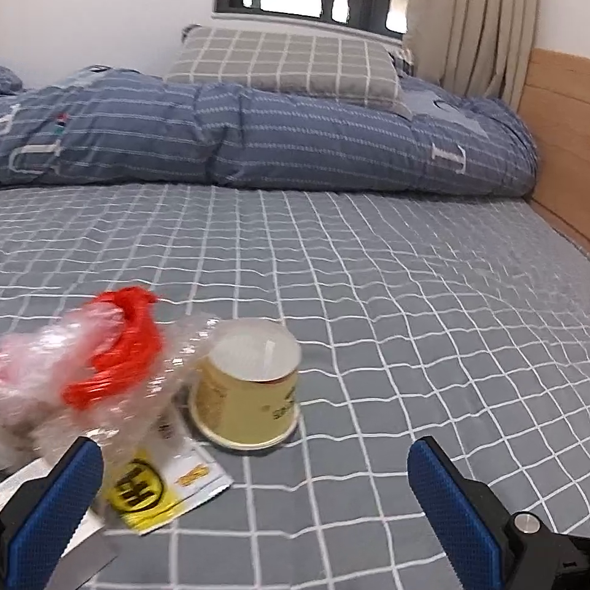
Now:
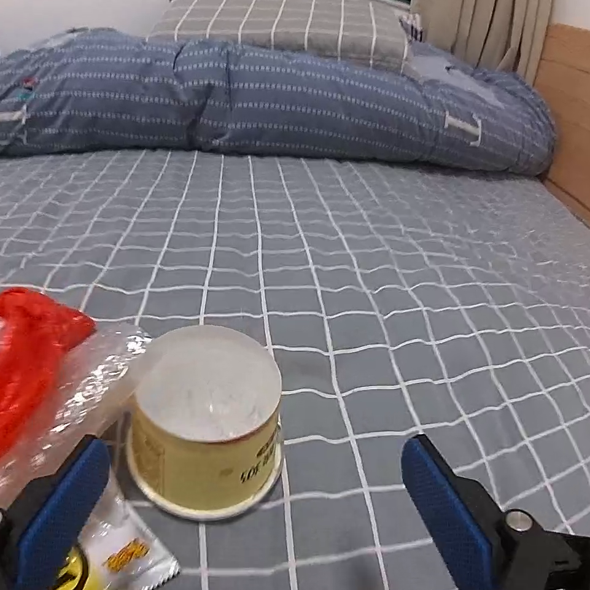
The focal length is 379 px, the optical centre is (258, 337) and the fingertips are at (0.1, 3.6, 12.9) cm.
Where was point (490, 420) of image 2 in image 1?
[457, 394]
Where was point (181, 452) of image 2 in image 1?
[239, 390]
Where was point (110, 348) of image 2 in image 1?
[195, 325]
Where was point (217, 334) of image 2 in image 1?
[257, 323]
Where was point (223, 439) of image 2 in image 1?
[265, 380]
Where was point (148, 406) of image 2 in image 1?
[218, 361]
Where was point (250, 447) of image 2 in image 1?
[281, 390]
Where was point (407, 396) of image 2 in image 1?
[390, 376]
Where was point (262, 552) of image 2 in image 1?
[288, 475]
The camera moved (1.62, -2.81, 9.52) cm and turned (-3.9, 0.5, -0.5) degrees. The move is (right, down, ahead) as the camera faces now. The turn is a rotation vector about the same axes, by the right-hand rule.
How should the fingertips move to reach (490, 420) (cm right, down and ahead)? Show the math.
Match in image 1: (457, 394)
Lens distortion: too large to triangulate
Estimated depth ≈ 24.0 cm
Right of the camera ≈ 17.4 cm
Down from the camera ≈ 6.2 cm
Offset = (right, down, depth) - fingertips = (17.4, 6.2, 24.0) - (0.1, 3.6, 12.9) = (17.3, 2.6, 11.1) cm
Would the fingertips close on that exact spot? no
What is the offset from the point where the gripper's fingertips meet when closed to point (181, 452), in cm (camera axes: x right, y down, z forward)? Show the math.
Match in image 1: (239, 390)
Lens distortion: small
Without the rotation = (239, 390) rotated by (3.9, -0.5, 0.5) degrees = (235, 364)
Shift in y = 364 - 452 = -88 px
Pixels from centre = 364 - 337 = 27 px
Depth = (focal length * move down - pixels from centre * move ahead) / shift = (379 * (-2.81) - 27 * 9.52) / (-88) = (-1064.99 - 257.04) / (-88) = -1322.03 / (-88) = 15.0 cm
Right of the camera ≈ -3.2 cm
Down from the camera ≈ 4.7 cm
Offset = (right, down, depth) - fingertips = (-3.2, 4.7, 15.0) - (0.1, 3.6, 12.9) = (-3.3, 1.1, 2.1) cm
Would the fingertips close on that exact spot? no
